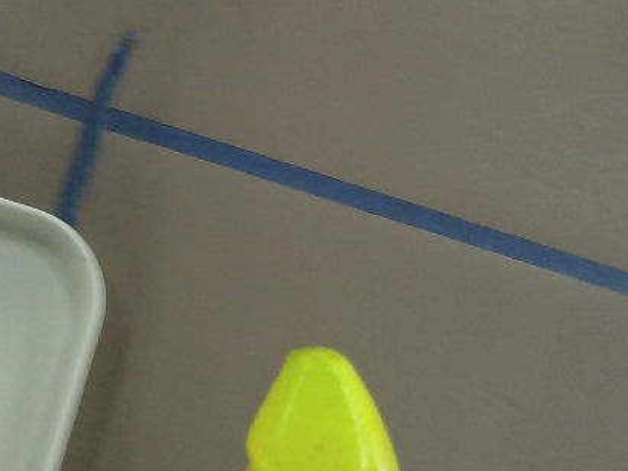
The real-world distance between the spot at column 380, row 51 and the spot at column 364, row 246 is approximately 8.9 centimetres.
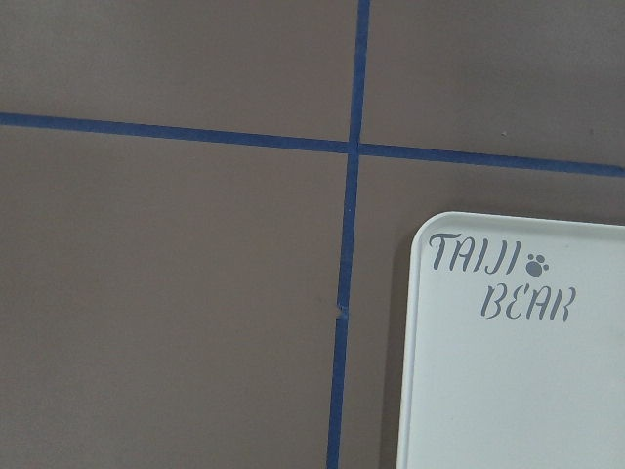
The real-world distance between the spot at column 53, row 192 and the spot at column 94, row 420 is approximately 18.4 centimetres.
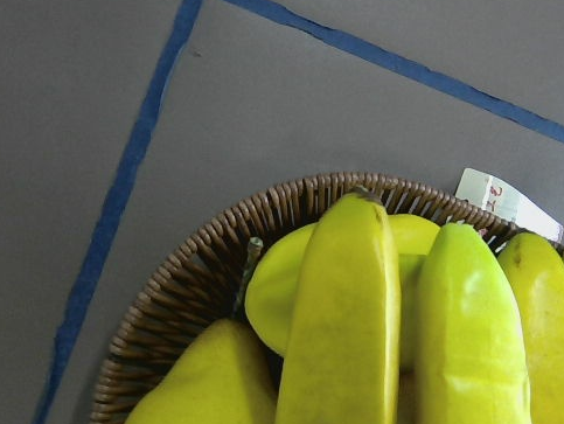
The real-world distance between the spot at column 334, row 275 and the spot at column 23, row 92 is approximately 17.7 centimetres.
